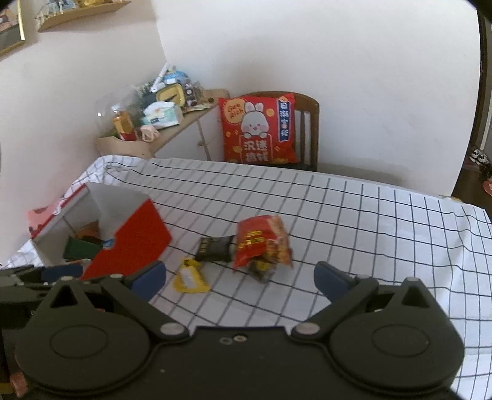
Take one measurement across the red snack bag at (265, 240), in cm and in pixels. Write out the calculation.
True size ≈ 7.5 cm
Endpoints: (237, 242), (287, 239)
Size in the image = √((287 - 237)² + (242 - 239)²) = 50 px
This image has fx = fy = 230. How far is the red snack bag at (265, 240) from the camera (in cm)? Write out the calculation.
Depth = focal length · true size / size in the image = 230 · 7.5 / 50 = 34.5 cm
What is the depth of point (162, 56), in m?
1.01
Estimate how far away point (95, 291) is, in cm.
7.1
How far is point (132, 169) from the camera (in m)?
0.66
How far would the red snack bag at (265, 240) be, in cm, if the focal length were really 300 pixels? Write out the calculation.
Depth = focal length · true size / size in the image = 300 · 7.5 / 50 = 45.0 cm
